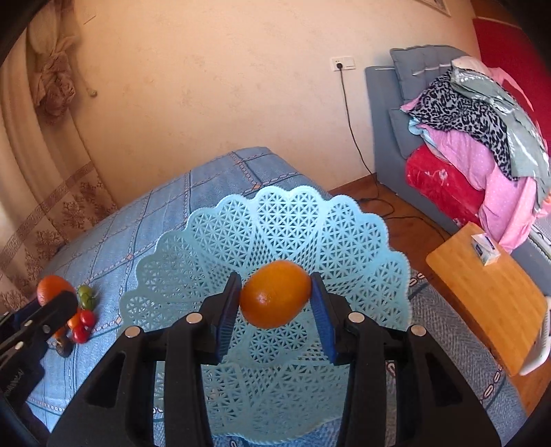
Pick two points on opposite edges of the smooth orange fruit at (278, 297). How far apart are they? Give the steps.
Actual size ≈ 3.3 cm
Edges: (254, 273), (296, 315)
Size in the image = √((296 − 254)² + (315 − 273)²) = 59 px
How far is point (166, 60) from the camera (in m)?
0.706
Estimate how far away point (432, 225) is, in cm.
103.5
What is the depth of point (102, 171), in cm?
87.8
